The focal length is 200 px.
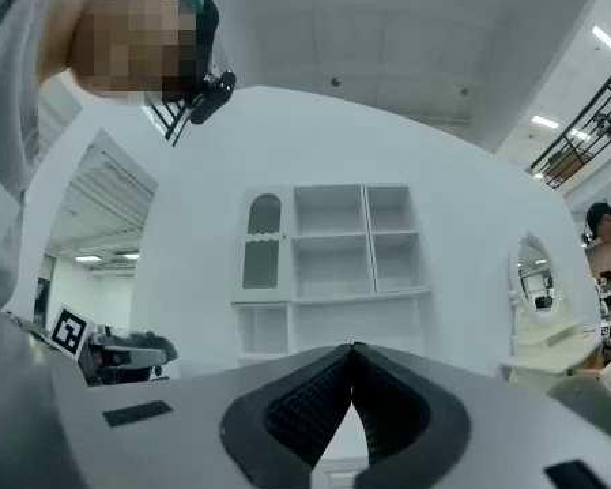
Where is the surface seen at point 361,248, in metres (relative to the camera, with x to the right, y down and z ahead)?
(0.333, 0.026, 1.204)

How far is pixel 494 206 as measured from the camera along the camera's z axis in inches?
45.06

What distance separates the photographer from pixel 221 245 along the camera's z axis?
4.399ft

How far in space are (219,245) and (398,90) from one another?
478.4cm

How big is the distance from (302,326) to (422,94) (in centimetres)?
518.9

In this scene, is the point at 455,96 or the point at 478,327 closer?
the point at 478,327

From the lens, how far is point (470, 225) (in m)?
1.133

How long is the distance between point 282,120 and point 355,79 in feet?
10.406

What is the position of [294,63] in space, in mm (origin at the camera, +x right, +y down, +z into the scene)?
(-405, -3593, 3387)

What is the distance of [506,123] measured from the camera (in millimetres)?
2663

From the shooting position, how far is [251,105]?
76.83 inches

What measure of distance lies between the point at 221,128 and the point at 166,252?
125.2 centimetres

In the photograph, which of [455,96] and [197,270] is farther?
[455,96]

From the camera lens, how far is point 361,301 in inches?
44.35

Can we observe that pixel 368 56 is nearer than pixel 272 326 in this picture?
No

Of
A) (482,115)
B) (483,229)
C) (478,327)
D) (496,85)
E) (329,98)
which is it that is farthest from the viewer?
(482,115)

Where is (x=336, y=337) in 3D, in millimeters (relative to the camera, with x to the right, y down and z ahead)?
(160, 519, 1087)

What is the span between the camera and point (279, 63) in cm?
341.2

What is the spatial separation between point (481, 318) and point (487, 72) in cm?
523.2

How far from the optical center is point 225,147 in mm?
1721

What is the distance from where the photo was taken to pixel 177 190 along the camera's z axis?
63.49 inches

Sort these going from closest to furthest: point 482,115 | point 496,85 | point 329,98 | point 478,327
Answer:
point 478,327 < point 329,98 < point 496,85 < point 482,115

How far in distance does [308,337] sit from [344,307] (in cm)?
26.8
